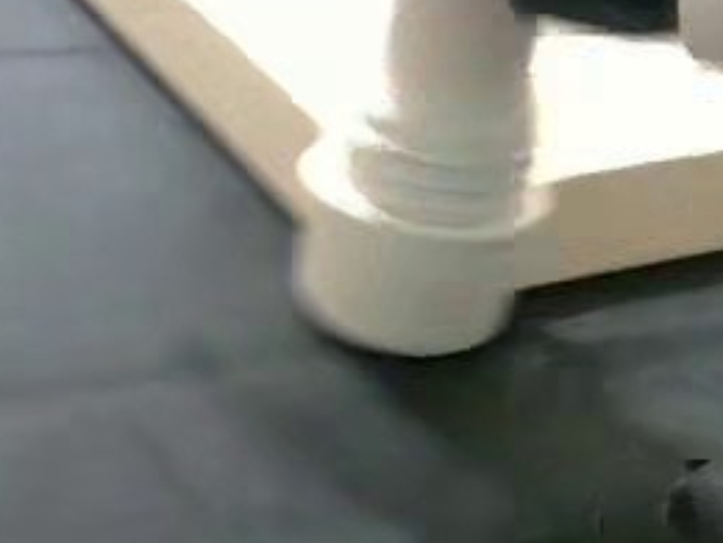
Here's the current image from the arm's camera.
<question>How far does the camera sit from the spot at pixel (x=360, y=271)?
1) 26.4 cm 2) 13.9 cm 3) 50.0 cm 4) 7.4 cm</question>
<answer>1)</answer>
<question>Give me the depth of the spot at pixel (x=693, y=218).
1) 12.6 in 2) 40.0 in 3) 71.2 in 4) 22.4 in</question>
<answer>1)</answer>
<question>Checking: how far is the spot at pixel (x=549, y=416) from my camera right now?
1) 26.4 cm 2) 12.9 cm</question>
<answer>1)</answer>
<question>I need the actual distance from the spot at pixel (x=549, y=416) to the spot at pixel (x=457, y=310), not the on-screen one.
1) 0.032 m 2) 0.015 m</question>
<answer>1)</answer>
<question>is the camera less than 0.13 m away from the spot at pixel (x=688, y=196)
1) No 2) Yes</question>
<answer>1)</answer>
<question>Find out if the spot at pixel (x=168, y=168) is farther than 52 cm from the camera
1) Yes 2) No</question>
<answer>2)</answer>
